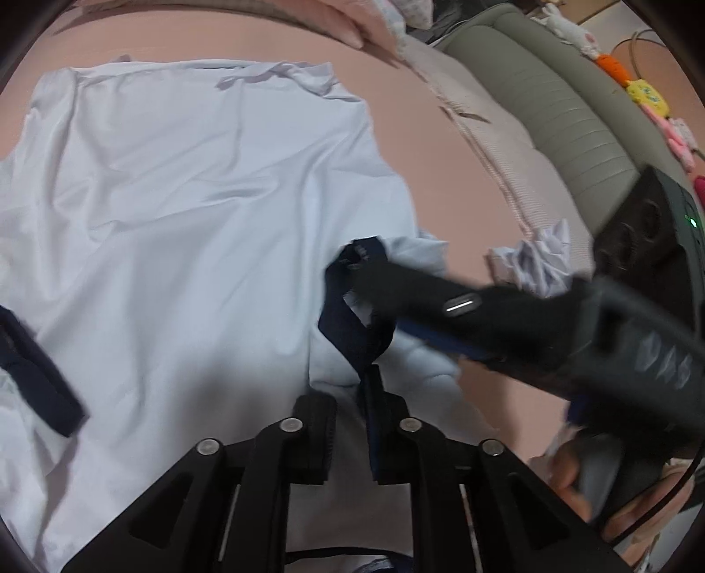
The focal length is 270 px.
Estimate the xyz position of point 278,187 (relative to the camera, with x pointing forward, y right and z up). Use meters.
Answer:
(0.150, -0.042, 0.068)

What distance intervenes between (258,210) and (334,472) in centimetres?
14.1

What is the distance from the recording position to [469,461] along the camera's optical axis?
0.200 ft

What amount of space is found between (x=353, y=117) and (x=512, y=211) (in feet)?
1.150

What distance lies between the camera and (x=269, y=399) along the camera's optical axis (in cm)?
11.0

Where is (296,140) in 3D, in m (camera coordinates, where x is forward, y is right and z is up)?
(0.189, -0.042, 0.129)

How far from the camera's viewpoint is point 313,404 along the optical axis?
9.0cm

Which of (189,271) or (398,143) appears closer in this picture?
(189,271)

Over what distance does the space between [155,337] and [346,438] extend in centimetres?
9.7

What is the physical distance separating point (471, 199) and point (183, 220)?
34.3 cm

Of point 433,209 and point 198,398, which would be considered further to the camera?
point 433,209

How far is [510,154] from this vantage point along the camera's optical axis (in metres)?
0.458

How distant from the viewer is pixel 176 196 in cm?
12.4

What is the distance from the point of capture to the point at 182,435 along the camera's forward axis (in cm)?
8.8

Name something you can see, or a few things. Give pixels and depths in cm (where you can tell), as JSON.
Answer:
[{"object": "white shirt", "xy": [185, 211], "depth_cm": 12.0}, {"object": "grey-green headboard", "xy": [563, 110]}, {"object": "crumpled white garment", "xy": [537, 264], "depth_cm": 21.5}]

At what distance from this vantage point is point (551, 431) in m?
0.242

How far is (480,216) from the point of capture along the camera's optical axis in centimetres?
31.7

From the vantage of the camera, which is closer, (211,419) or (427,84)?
(211,419)
